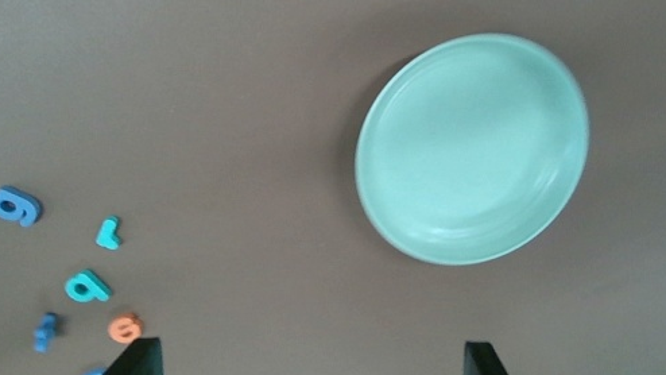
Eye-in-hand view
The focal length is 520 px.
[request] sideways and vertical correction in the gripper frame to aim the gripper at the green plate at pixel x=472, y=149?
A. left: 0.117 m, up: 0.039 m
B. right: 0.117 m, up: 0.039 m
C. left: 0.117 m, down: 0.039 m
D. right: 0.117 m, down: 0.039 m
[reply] B.
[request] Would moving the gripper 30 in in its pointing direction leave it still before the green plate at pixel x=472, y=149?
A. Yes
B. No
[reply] B.
